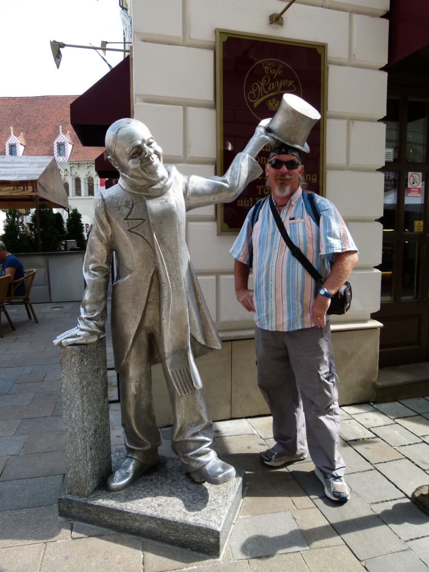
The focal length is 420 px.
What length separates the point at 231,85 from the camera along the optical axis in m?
3.28

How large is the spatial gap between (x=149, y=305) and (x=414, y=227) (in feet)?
10.7

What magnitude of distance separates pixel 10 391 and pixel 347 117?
417 cm

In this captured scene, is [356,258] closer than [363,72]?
Yes

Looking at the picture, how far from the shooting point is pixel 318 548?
6.78 ft

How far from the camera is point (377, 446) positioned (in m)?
3.06

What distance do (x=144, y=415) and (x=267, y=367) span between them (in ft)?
2.67

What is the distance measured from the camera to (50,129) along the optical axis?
3956cm

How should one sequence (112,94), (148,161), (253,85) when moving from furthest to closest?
(112,94)
(253,85)
(148,161)

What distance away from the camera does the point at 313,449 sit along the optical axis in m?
2.54

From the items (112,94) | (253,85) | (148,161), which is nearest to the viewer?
(148,161)

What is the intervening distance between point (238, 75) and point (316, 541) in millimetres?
3153

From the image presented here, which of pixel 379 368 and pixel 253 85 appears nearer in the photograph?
pixel 253 85

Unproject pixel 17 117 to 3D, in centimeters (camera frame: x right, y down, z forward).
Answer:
(-1869, -1599, 4019)

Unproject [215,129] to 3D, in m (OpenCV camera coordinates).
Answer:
(0.01, -1.22, 3.29)

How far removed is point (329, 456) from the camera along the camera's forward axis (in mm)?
2471

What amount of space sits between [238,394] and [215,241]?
131cm

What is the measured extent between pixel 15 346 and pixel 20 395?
2.20 meters

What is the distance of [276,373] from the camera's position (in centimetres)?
267

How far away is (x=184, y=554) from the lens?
6.70 ft

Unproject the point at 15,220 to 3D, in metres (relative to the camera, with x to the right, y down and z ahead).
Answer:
(-5.47, -1.79, 11.63)

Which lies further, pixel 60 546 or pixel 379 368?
pixel 379 368

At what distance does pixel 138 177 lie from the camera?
6.63 feet
